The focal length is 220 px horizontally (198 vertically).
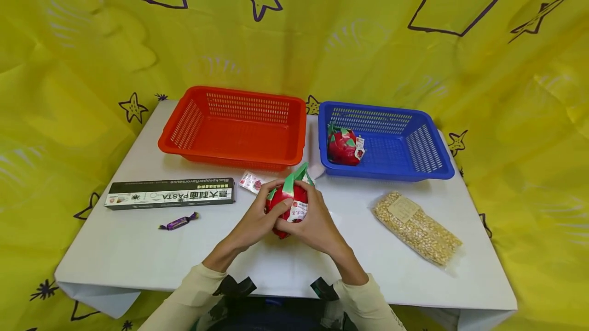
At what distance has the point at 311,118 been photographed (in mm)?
751

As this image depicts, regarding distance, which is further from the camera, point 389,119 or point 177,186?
point 389,119

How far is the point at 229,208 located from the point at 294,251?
0.643ft

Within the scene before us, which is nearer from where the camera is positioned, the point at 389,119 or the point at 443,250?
the point at 443,250

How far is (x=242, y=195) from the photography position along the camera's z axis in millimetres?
573

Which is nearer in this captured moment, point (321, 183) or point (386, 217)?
point (386, 217)

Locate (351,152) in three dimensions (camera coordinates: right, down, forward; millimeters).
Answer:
(162, -41, 582)

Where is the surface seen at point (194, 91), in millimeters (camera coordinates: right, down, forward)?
(-278, -239, 627)

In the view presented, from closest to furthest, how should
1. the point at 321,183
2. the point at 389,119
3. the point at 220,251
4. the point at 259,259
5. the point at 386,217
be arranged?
the point at 220,251 → the point at 259,259 → the point at 386,217 → the point at 321,183 → the point at 389,119

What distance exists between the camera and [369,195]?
1.972 feet

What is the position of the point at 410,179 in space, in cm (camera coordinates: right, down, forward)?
(35.3, 4.6, 64.3)

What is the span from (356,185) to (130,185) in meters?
0.581

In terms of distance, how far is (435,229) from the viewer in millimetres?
527

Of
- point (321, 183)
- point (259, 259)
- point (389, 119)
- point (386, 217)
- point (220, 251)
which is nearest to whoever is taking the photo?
point (220, 251)

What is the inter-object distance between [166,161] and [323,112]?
1.543ft

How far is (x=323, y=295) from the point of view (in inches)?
15.16

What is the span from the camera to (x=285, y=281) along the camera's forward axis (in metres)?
0.469

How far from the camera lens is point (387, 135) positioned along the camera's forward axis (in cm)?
72.9

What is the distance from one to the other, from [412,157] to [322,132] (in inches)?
12.22

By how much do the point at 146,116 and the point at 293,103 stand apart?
0.490m

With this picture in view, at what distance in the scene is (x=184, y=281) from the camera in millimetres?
352

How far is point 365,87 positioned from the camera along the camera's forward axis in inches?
25.38

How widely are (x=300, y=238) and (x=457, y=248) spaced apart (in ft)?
1.373
